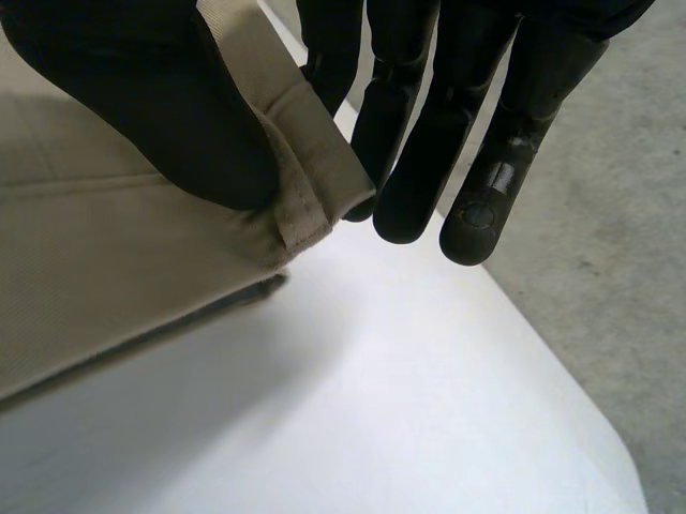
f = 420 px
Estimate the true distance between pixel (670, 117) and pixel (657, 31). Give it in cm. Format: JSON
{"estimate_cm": 10.1}
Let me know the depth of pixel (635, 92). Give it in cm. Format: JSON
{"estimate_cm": 51.5}
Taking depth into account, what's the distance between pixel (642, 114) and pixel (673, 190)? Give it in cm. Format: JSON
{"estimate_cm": 10.1}
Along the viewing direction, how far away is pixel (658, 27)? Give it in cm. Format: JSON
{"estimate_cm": 49.2}
